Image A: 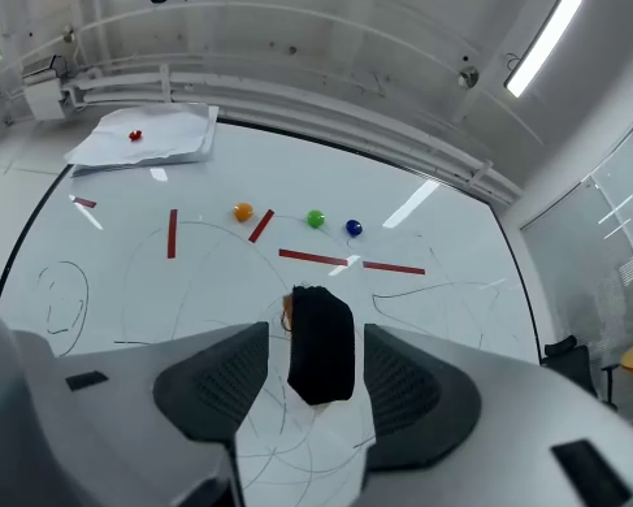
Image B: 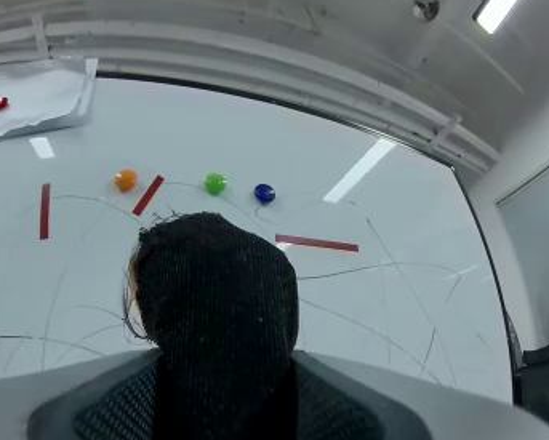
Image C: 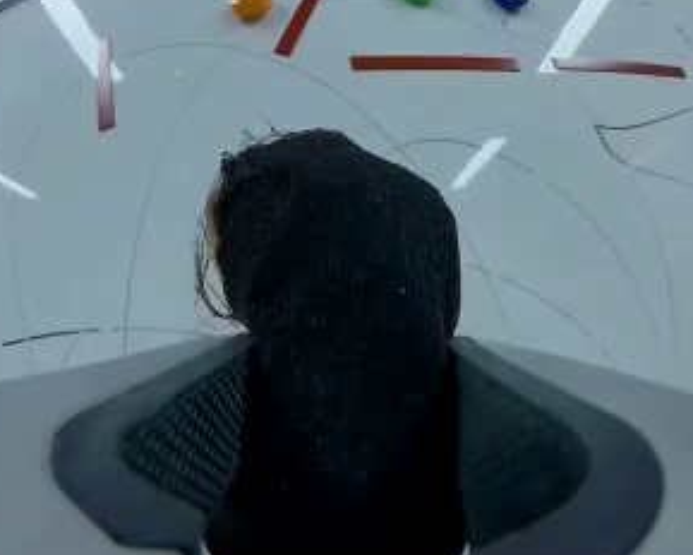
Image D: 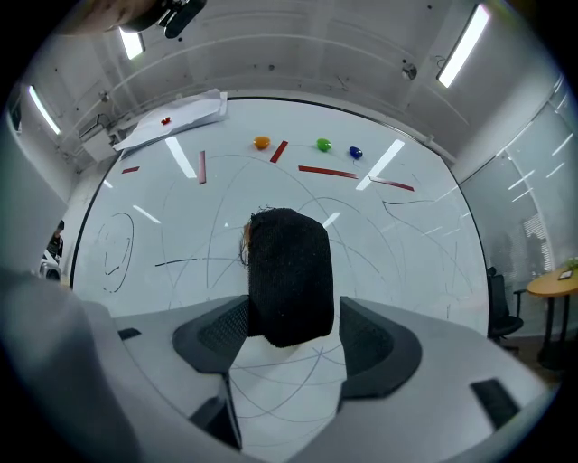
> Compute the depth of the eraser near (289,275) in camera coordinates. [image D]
0.099 metres
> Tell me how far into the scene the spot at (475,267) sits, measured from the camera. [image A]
0.391 metres
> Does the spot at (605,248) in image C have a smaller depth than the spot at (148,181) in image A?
yes
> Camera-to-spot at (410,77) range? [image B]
2.026 metres
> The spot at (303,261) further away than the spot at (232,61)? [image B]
no
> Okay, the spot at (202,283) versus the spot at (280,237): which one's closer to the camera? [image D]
the spot at (280,237)
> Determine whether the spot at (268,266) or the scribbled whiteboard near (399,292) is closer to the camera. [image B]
the spot at (268,266)
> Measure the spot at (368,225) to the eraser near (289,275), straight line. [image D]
0.146 metres
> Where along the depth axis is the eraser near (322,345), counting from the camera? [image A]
0.194 metres
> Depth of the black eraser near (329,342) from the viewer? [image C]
0.102 metres
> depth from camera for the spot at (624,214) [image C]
0.167 metres
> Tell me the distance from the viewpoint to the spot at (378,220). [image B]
0.399 metres
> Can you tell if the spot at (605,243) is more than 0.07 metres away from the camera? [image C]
yes
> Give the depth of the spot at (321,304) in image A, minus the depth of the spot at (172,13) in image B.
-1.028 metres
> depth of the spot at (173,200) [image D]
0.160 metres
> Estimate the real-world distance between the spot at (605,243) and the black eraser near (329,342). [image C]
0.153 metres
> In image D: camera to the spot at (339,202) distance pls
0.190 metres
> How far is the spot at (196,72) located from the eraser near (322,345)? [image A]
1.888 metres
